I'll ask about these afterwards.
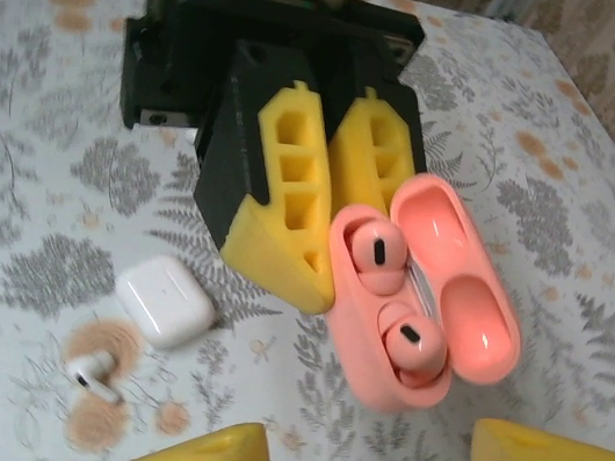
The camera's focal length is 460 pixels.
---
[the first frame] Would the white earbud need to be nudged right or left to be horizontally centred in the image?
Right

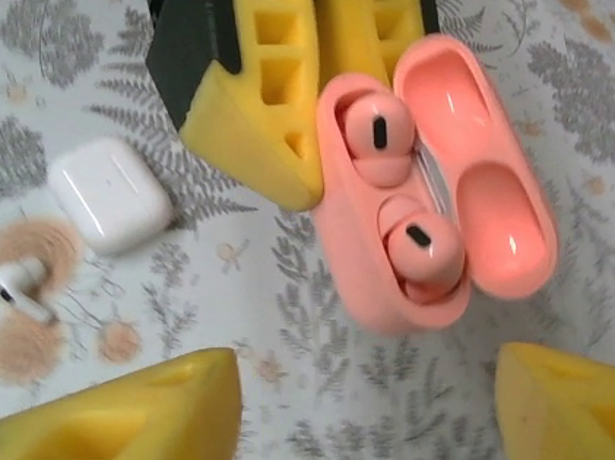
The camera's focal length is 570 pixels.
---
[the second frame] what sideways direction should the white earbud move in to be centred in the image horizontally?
Right

